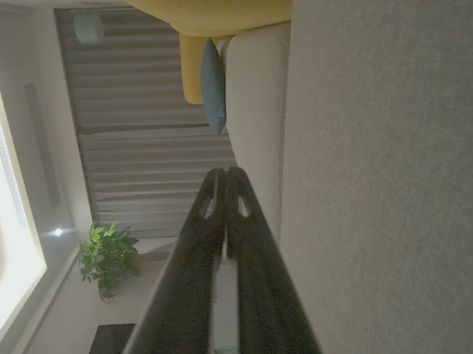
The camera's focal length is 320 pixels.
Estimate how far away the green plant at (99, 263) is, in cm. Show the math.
Physical size ≈ 69.8 cm
Edges: (81, 279), (131, 237)
Apparent size = √((131 - 81)² + (279 - 237)²) = 65 px
Distance = focal length · physical size / apparent size = 320 · 69.8 / 65 = 343.6 cm
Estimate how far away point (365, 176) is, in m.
0.214
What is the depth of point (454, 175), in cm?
14.3
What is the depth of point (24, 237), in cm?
310.0
